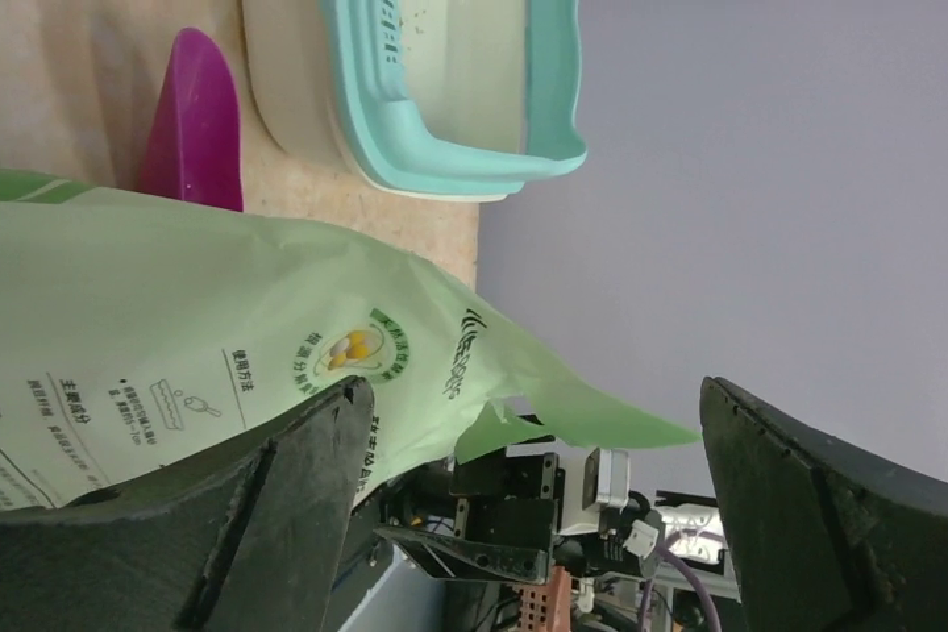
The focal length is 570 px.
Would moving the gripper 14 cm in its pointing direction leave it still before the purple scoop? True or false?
True
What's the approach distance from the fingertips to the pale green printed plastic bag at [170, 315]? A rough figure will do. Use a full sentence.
In the gripper's forward direction, the gap from the tips to the pale green printed plastic bag measures 3 cm.
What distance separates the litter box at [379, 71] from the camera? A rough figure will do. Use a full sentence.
Seen from the camera, the litter box lies at a depth of 37 cm.
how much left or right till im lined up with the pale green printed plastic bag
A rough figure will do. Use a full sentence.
Measured sideways from the fingers, the position of the pale green printed plastic bag is 11 cm to the left.
